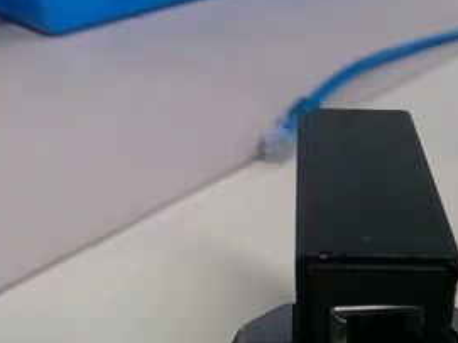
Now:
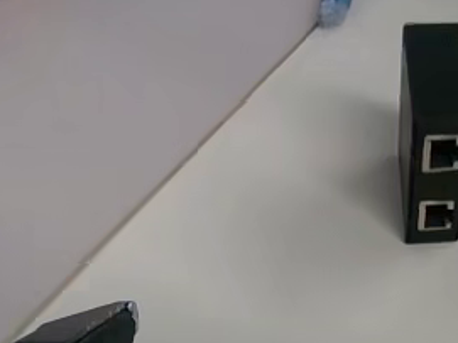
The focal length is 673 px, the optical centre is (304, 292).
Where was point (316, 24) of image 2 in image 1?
[257, 156]
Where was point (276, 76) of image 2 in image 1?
[177, 208]
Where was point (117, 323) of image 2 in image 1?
on the gripper
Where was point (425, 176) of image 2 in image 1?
out of view
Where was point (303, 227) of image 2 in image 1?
out of view
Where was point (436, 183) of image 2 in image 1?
out of view
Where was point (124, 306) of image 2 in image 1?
on the gripper
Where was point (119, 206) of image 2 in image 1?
out of view
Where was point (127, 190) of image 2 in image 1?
out of view
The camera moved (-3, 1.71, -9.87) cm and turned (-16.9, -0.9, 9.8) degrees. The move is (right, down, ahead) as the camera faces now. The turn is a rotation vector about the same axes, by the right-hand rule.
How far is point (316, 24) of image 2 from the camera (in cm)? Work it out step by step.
In image 1: (257, 156)
Lens distortion: small
Without the rotation = (257, 156) rotated by (16.9, 0.9, -9.8) degrees = (220, -59)
Disparity in x = 220 − 316 = -96 px
Pixels from centre = 220 − 304 = -84 px
Depth = (focal length × move right − pixels from centre × move ahead) ÷ disparity = (673 × (-3) − (-84) × (-9.87)) ÷ (-96) = (-2019 − 829.08) ÷ (-96) = -2848.08 ÷ (-96) = 29.7 cm
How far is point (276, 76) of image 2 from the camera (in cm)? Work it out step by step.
In image 1: (177, 208)
Lens distortion: small
Without the rotation = (177, 208) rotated by (16.9, 0.9, -9.8) degrees = (147, 19)
Disparity in x = 147 − 276 = -129 px
Pixels from centre = 147 − 304 = -157 px
Depth = (focal length × move right − pixels from centre × move ahead) ÷ disparity = (673 × (-3) − (-157) × (-9.87)) ÷ (-129) = (-2019 − 1549.59) ÷ (-129) = -3568.59 ÷ (-129) = 27.7 cm
